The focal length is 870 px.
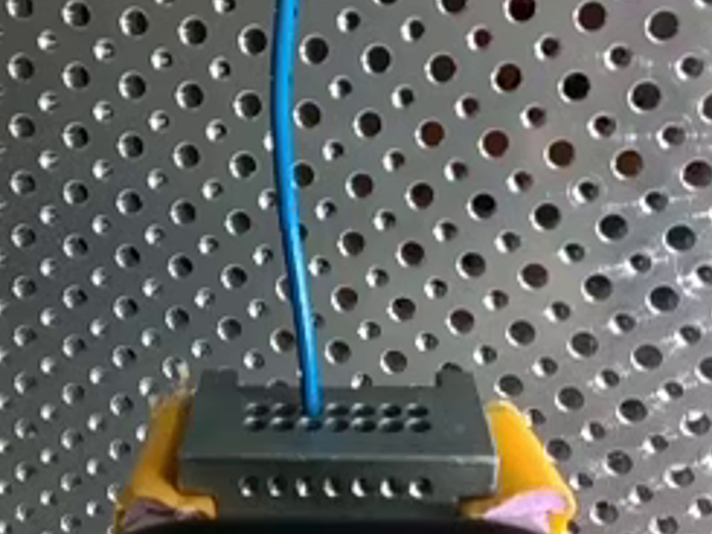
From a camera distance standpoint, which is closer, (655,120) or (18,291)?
(655,120)

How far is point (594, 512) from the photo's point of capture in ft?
1.008

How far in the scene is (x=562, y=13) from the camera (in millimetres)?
260

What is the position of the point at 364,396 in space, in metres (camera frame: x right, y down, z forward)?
(0.001, 0.018, 0.122)

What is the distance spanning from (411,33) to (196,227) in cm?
9.7

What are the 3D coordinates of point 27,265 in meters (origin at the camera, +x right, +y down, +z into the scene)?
(-0.121, -0.001, 0.319)

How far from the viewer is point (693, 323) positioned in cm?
28.1

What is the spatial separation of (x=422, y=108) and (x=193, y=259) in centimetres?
9.6

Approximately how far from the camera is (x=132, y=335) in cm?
32.0

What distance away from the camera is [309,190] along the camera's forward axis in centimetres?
29.0

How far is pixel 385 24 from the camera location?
270 millimetres

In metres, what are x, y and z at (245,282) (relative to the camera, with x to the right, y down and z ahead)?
(-0.039, 0.006, 0.305)

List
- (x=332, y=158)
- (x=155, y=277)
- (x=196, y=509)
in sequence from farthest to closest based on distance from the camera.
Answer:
(x=155, y=277), (x=332, y=158), (x=196, y=509)

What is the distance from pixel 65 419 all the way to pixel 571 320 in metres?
0.195

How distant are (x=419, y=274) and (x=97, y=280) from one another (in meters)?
0.119

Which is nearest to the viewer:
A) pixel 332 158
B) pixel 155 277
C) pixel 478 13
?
pixel 478 13

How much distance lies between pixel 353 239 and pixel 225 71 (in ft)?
0.228

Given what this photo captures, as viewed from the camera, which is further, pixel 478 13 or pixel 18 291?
pixel 18 291

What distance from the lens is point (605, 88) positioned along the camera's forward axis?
265mm

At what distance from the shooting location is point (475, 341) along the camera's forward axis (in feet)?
0.971

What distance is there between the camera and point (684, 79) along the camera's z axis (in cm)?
26.0

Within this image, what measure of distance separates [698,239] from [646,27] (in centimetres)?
6.6
